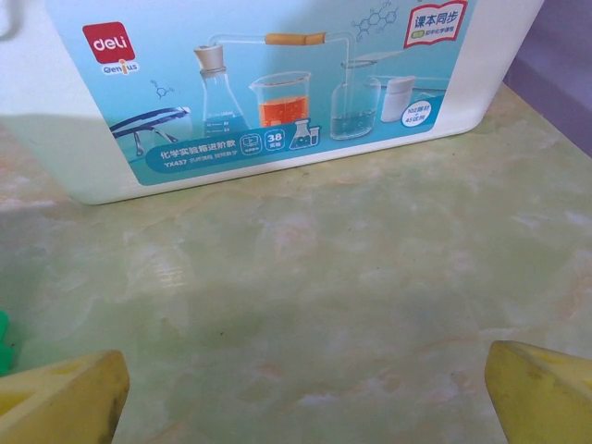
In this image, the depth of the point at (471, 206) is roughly 0.208 metres.
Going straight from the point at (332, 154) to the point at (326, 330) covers 0.112 metres.
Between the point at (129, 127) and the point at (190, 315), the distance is 0.096 metres.
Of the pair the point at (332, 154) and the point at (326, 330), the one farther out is the point at (332, 154).
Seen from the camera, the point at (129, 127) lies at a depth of 0.175 metres.
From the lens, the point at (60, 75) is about 0.149 metres away.
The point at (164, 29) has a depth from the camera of 0.144 metres.
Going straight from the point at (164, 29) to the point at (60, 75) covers 0.048 metres.
